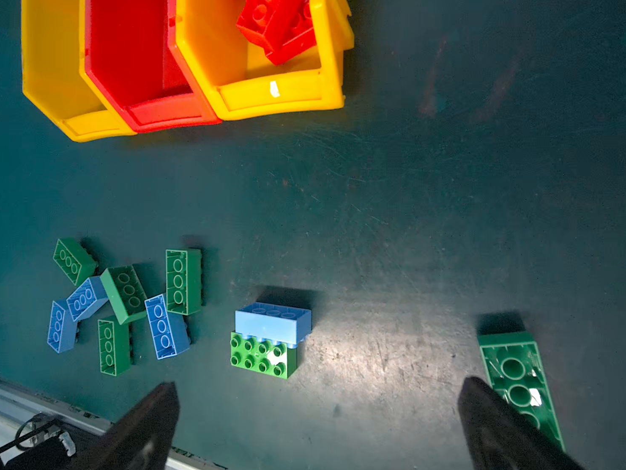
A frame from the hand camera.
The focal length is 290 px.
### Which way does the green brick at (118,279) slide in the picture if it's pulled away from the green lego at (254,353), right or left? Return JSON.
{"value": "left"}

### Which direction, right or left, in the image should the green brick at (118,279) be carried to place it onto the green lego at (254,353)? Return JSON.
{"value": "right"}

